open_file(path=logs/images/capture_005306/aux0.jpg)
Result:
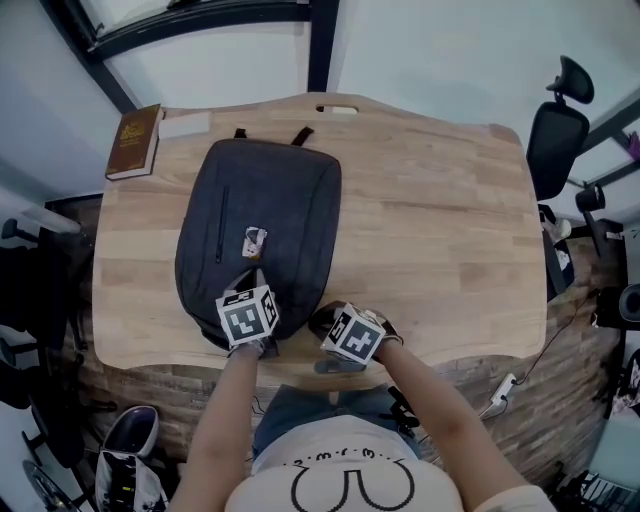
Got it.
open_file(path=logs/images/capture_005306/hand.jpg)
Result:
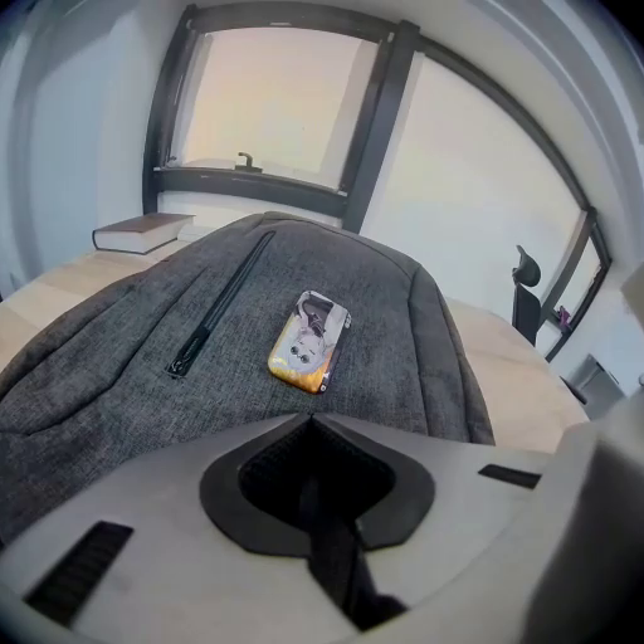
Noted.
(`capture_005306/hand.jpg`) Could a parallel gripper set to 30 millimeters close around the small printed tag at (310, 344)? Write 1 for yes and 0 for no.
0

